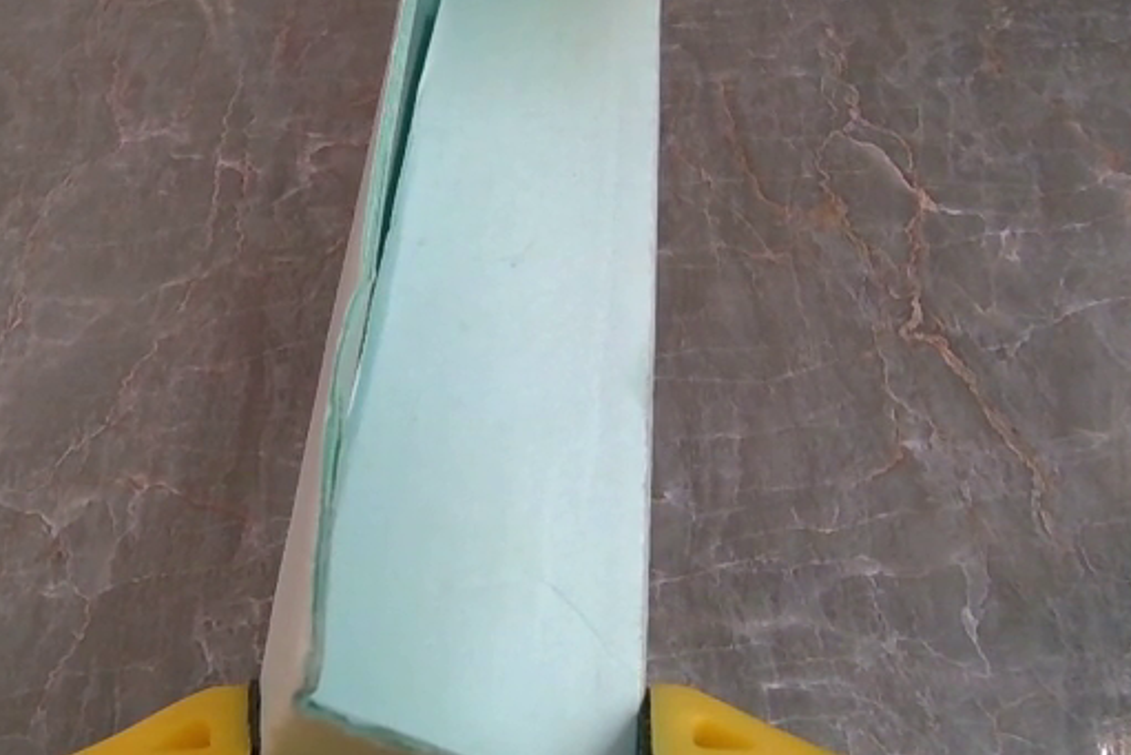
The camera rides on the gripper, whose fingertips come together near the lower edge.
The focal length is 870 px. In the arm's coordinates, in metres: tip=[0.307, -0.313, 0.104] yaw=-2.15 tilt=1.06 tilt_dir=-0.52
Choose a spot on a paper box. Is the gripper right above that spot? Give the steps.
Paper box: pixel (507, 331)
Spot straight below the gripper: (451, 742)
Error right in the picture ≈ 0.008 m
Error up in the picture ≈ 0.047 m
Picture right, in the arm's axes = (cos(yaw), sin(yaw)) = (cos(-2.15), sin(-2.15)) = (-0.547, -0.837)
Picture up, in the arm's axes = (-sin(yaw), cos(yaw)) = (0.837, -0.547)
Move = error right × picture right + error up × picture up = 0.008 × (-0.547, -0.837) + 0.047 × (0.837, -0.547) = (0.035, -0.032) m
Target = tip + move = (0.307, -0.313) + (0.035, -0.032) = (0.342, -0.345) m
Distance to move = √(0.035² + (-0.032)²) = 0.047 m
Lined up (within 0.02 m)? 0.047 ≥ 0.02, so no
